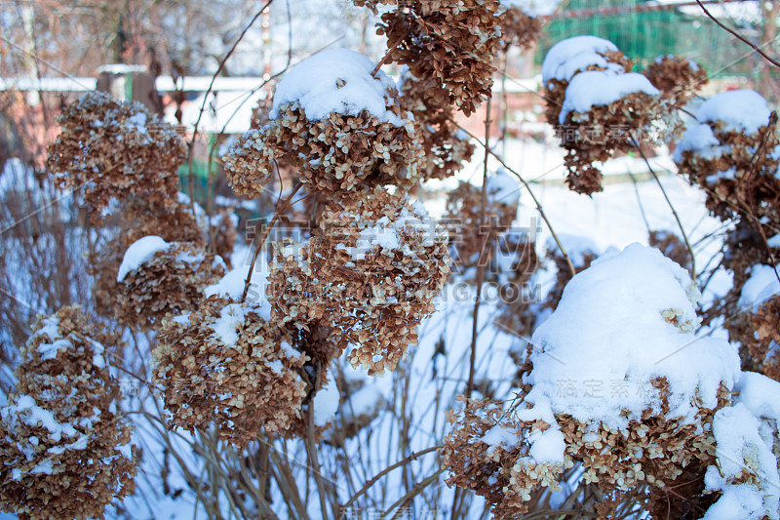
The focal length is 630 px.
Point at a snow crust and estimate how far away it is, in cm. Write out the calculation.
Position in the image: (628, 341)
Edge pixels: (532, 361), (723, 340)
Apparent size = √((723 − 532)² + (361 − 340)²) = 192 px
Physical size ≈ 13.1 cm
Distance = focal length × physical size ÷ apparent size = 630 × 13.1 ÷ 192 = 43.0 cm
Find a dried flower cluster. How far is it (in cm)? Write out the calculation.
Position in the image: (589, 449)
Edge pixels: (445, 457), (714, 447)
Apparent size = √((714 − 445)² + (457 − 447)²) = 269 px
Physical size ≈ 17.8 cm
Distance = focal length × physical size ÷ apparent size = 630 × 17.8 ÷ 269 = 41.7 cm
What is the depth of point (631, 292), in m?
0.45
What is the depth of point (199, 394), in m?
0.44
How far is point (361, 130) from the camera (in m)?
0.43
